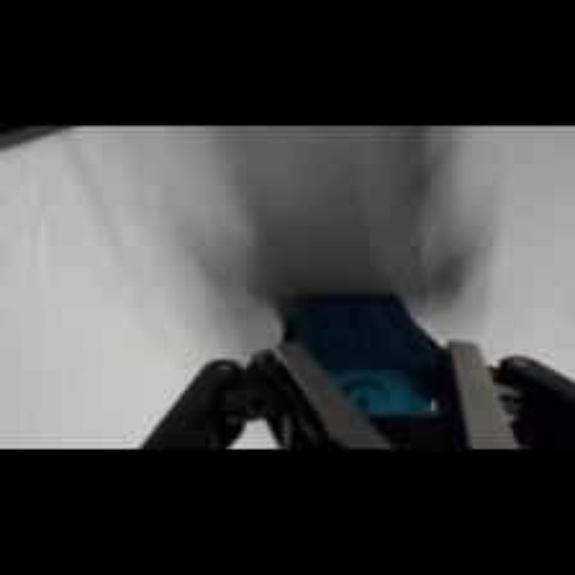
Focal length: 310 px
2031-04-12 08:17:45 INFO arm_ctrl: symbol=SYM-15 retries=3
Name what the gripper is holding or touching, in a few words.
A dark teal block-shaped object

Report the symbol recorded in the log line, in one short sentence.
The symbol recorded is SYM-15.

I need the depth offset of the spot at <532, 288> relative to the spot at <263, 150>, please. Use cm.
2.5 centimeters

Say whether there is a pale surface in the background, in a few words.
Yes, there is.

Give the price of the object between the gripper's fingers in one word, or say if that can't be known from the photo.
Unknown

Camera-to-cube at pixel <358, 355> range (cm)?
12.2 centimeters

